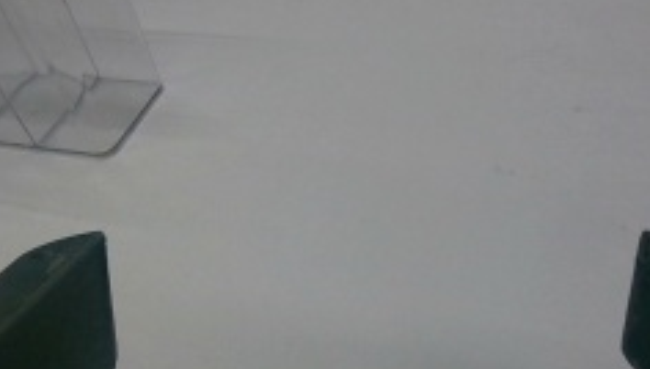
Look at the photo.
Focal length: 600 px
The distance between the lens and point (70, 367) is 76 mm.
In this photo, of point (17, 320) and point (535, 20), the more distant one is point (535, 20).
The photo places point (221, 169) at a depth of 265 mm.
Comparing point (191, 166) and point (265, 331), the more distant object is point (191, 166).
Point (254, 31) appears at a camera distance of 343 mm.
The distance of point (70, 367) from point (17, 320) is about 13 mm.
